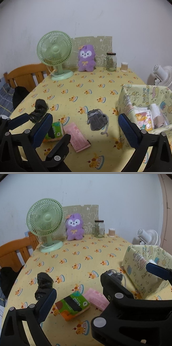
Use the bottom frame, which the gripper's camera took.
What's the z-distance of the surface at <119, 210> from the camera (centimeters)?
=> 64.8 cm
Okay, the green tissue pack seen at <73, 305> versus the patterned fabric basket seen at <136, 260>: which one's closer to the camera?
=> the green tissue pack
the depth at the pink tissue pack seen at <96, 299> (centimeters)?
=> 19.1 cm
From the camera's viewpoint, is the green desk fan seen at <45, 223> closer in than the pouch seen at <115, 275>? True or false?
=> false
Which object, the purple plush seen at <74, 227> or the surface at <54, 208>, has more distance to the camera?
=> the purple plush seen at <74, 227>
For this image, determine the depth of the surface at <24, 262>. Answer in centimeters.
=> 69.2 cm
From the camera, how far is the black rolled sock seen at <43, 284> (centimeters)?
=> 22.3 cm
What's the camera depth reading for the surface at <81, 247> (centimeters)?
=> 48.8 cm
